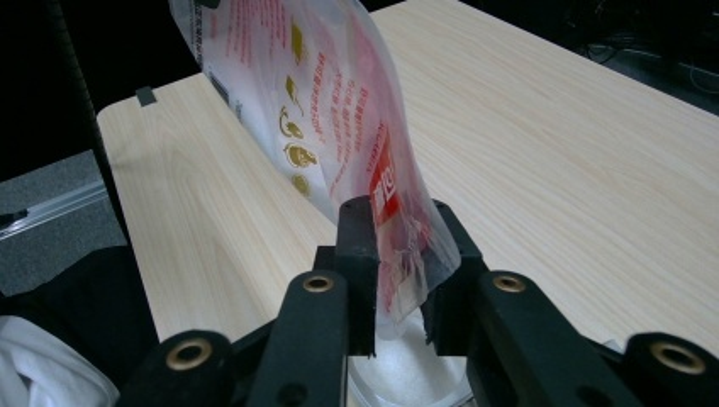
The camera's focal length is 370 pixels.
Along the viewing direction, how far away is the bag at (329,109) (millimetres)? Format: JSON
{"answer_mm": 114}
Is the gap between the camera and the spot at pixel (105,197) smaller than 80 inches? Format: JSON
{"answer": true}
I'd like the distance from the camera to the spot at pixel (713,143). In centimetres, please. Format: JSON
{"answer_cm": 38.3}
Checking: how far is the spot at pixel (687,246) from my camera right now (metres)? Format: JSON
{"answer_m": 0.308}
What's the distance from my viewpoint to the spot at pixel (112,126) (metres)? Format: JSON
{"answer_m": 0.470}
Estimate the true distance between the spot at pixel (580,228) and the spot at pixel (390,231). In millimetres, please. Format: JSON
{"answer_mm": 303}
